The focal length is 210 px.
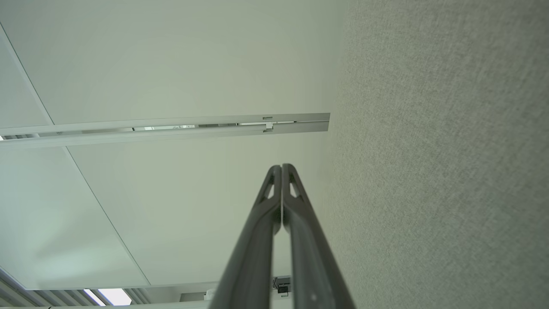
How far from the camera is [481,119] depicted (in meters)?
0.121

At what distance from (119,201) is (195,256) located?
506 mm

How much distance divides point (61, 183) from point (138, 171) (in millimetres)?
366

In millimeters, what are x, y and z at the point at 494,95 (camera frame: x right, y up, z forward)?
(123, 32, 113)

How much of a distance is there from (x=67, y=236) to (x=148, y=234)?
43.6cm

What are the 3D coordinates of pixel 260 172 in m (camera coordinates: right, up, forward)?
(-0.055, -0.085, 0.892)

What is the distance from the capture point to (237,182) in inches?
36.37

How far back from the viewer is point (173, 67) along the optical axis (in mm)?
672

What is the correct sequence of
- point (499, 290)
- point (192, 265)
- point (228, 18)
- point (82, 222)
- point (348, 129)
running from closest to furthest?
point (499, 290)
point (348, 129)
point (228, 18)
point (82, 222)
point (192, 265)

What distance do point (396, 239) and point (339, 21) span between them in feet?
2.053

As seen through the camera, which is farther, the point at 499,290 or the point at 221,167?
the point at 221,167

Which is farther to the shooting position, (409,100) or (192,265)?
(192,265)

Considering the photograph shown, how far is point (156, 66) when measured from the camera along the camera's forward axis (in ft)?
2.196

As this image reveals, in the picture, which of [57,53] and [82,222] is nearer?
[57,53]

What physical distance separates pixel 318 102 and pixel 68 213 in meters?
1.260

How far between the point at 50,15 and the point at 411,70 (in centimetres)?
93.8

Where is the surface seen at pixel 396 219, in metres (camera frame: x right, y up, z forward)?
(0.120, -0.066, 0.205)

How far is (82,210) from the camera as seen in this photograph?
96.6cm

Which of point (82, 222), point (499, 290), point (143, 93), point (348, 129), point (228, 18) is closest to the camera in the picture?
point (499, 290)

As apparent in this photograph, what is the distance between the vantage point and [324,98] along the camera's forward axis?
741mm

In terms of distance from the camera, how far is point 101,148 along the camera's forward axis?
0.812 m

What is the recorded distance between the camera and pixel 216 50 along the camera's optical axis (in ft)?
2.134

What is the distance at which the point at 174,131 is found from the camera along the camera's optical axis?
78.6cm
